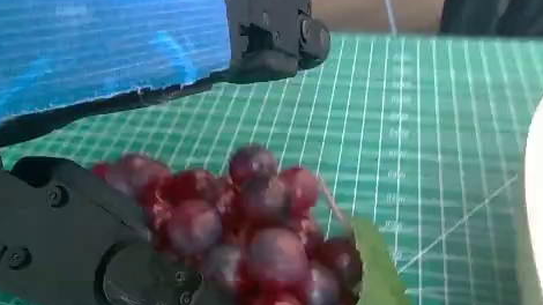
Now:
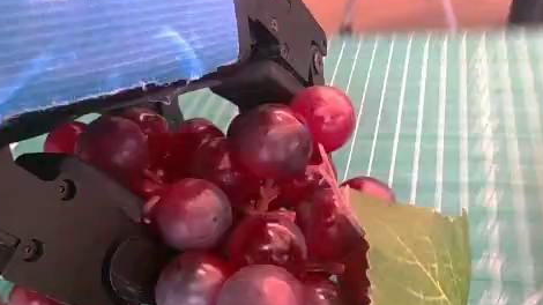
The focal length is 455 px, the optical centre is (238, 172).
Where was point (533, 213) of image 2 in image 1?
[431, 189]
